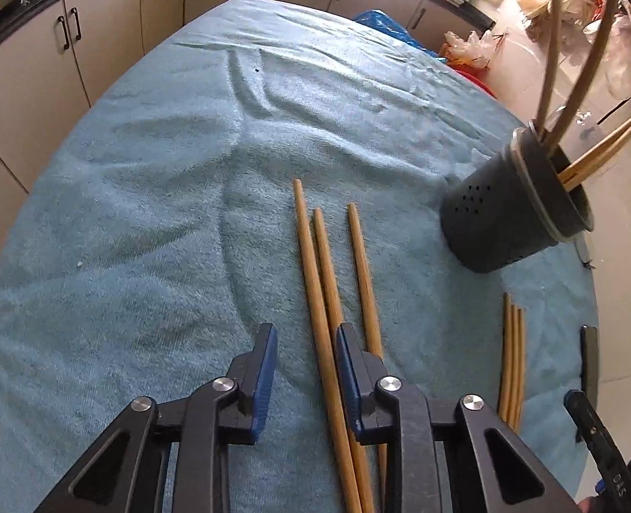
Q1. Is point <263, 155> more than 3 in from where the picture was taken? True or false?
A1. true

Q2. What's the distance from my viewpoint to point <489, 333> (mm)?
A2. about 173 mm

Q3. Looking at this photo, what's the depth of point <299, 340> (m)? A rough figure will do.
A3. about 0.13 m

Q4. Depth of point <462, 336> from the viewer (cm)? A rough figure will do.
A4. about 16 cm

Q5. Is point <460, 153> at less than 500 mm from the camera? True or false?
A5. true

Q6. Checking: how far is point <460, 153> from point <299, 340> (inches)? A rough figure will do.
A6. about 10 in

